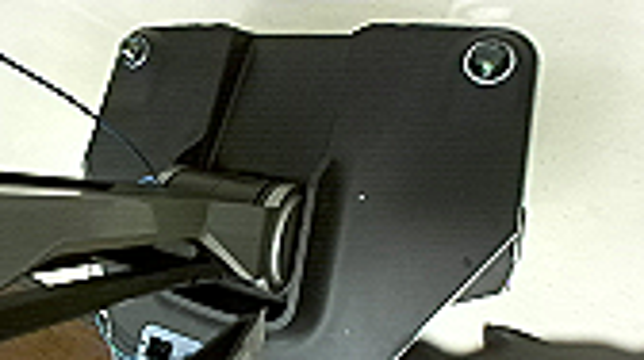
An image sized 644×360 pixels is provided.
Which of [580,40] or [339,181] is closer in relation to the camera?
[339,181]

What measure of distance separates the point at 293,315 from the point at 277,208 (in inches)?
4.95

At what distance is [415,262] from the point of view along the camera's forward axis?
387 mm

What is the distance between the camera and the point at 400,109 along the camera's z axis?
0.423 metres

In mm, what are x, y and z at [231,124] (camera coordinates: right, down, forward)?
(-138, -86, 535)

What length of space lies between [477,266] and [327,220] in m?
0.171

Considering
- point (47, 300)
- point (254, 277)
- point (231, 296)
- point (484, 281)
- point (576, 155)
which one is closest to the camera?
point (47, 300)

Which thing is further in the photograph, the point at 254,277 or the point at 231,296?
the point at 231,296

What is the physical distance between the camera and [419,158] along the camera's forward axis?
40.8 cm

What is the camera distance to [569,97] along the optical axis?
612 millimetres

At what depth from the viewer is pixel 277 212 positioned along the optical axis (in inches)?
14.15

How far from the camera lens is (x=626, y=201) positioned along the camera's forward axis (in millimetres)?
573

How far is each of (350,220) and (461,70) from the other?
0.724ft

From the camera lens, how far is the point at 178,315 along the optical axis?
447 mm

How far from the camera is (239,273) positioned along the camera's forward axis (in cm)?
33.0

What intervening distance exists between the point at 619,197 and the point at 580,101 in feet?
0.572

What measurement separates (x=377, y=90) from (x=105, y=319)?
0.515 meters

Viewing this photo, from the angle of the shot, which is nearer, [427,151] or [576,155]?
[427,151]

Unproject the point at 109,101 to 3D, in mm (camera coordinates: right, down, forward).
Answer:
(-356, -132, 581)

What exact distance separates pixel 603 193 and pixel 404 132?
1.375 feet

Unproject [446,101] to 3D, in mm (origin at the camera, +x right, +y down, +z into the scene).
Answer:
(148, -93, 411)

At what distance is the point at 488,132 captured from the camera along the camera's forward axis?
0.394 meters

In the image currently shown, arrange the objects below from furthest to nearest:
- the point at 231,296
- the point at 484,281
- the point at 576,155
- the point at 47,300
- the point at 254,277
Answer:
the point at 576,155 > the point at 231,296 > the point at 484,281 > the point at 254,277 > the point at 47,300
